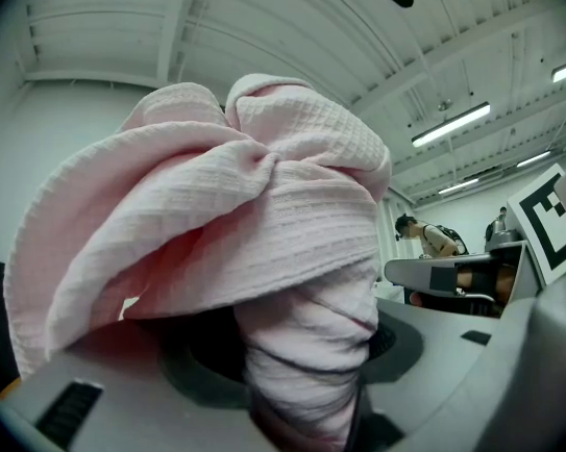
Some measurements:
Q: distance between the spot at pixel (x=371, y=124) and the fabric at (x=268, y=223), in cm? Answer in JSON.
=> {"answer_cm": 236.0}
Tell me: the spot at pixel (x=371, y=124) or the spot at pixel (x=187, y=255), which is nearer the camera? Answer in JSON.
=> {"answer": "spot at pixel (x=187, y=255)"}
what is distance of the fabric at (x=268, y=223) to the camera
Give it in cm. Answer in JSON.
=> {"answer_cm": 6.8}
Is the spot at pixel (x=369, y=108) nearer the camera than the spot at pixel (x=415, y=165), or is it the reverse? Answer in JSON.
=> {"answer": "spot at pixel (x=369, y=108)"}
